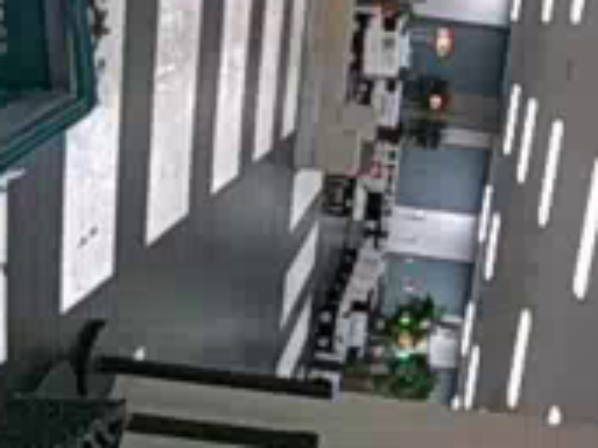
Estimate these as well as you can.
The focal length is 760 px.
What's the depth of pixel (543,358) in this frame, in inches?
The depth is 296.8 in.
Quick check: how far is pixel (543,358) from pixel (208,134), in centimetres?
They're about 495.4 cm apart.
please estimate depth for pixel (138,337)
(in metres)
Its depth is about 3.438 m.
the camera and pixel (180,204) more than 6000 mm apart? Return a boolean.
false
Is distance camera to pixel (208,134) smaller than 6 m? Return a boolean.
true
